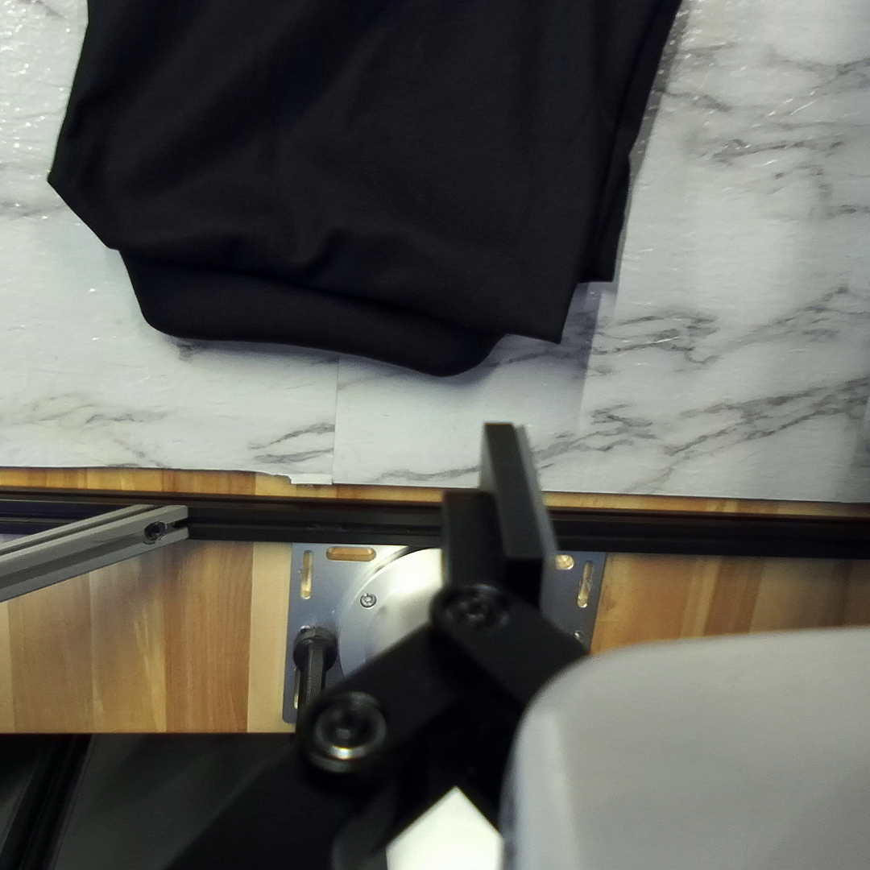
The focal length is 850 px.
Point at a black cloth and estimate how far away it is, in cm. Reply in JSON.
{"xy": [341, 161], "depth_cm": 40.3}
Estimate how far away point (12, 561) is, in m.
0.38
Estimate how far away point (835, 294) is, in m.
0.47
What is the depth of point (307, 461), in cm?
46.6
